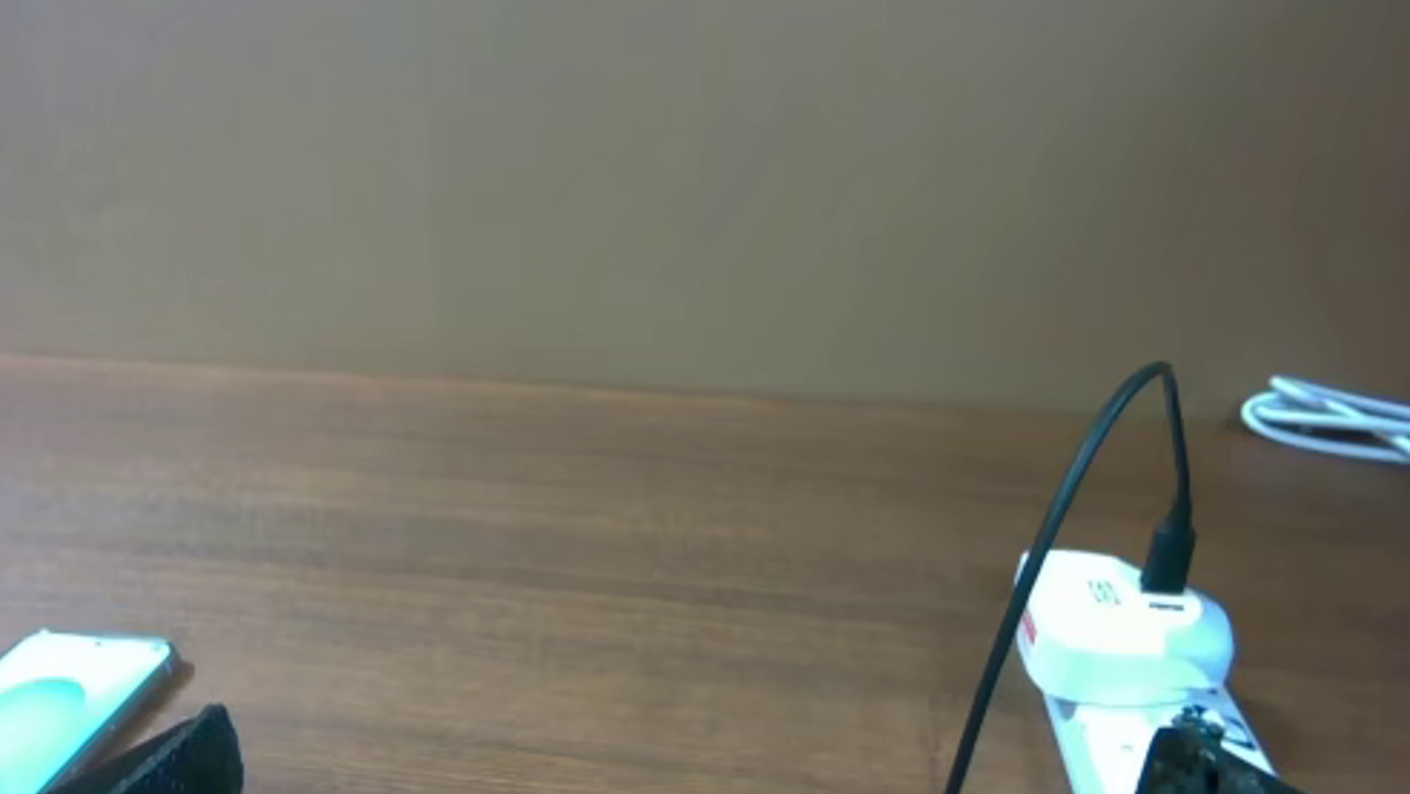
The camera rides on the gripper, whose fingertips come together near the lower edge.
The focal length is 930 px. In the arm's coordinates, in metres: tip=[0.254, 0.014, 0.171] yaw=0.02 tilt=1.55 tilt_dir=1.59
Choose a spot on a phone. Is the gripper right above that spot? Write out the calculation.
Phone: pixel (21, 726)
Going straight down, the gripper lands: below the image
Offset right in the image ~ -0.239 m
Offset up in the image ~ 0.184 m
Image right, in the arm's axes = (cos(yaw), sin(yaw)) = (cos(0.02), sin(0.02)) = (1.000, 0.020)
Image up, in the arm's axes = (-sin(yaw), cos(yaw)) = (-0.020, 1.000)
Move = offset right * image right + offset up * image up = -0.239 * (1.000, 0.020) + 0.184 * (-0.020, 1.000) = (-0.243, 0.179) m
New position = tip + move = (0.254, 0.014) + (-0.243, 0.179) = (0.011, 0.193) m
Length of the move = sqrt((-0.243)**2 + 0.179**2) = 0.302 m
Lined up (within 0.02 m)? 0.302 >= 0.02, so no
